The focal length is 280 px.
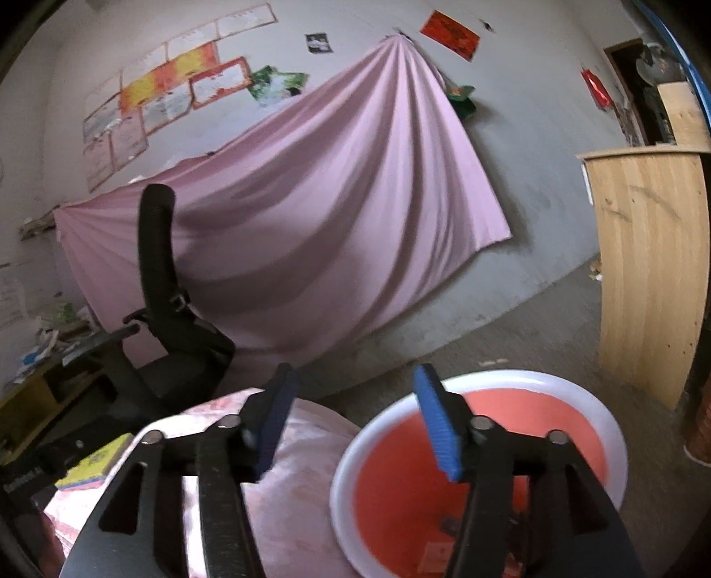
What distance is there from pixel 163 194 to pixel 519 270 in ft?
5.148

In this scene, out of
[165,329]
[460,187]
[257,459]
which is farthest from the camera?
[460,187]

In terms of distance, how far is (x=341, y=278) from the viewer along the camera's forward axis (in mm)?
1077

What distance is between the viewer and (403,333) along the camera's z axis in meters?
1.209

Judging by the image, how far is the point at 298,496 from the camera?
0.193m

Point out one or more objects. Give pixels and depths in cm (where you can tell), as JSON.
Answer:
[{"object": "wooden cabinet", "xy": [650, 267]}, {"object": "black office chair", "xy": [175, 312], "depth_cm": 59.0}, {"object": "basin", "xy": [552, 379], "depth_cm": 24.5}]

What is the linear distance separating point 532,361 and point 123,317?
168.7 centimetres

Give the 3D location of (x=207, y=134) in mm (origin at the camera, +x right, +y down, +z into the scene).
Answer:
(-618, -657, 904)

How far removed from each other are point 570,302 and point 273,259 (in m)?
1.464

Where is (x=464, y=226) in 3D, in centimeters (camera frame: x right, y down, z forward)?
(49.1, -28.4, 115.3)

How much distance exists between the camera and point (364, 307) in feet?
3.566

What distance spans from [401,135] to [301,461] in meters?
1.152

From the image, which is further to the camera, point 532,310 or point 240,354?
point 532,310

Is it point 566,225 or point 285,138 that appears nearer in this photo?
point 285,138

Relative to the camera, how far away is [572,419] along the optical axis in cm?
20.2

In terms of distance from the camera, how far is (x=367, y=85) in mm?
970

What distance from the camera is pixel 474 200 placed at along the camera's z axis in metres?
1.112

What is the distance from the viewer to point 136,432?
44.4cm
